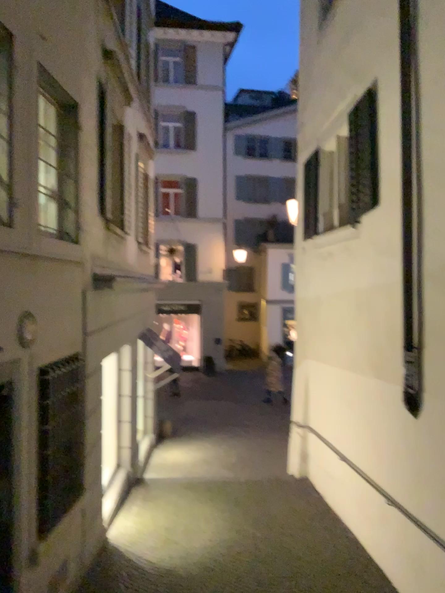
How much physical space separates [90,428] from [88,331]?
94cm

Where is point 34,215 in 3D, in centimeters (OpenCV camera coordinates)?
(-139, -56, 368)

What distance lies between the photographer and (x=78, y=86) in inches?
186

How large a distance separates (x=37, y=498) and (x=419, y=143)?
429 centimetres

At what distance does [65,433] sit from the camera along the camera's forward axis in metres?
4.22

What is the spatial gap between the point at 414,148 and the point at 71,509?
4.42 metres

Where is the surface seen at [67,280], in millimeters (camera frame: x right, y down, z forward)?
(-1360, -86, 4355)

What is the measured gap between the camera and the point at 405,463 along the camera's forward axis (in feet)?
15.5

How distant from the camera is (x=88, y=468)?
4.75 m

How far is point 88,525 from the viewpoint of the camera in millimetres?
4805

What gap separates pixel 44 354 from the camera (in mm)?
3898

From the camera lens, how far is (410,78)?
14.5 feet

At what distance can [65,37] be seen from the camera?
14.3 ft

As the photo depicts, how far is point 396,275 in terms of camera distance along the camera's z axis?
484 cm

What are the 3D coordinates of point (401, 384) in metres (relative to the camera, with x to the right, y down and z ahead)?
(1.68, 0.89, 4.64)
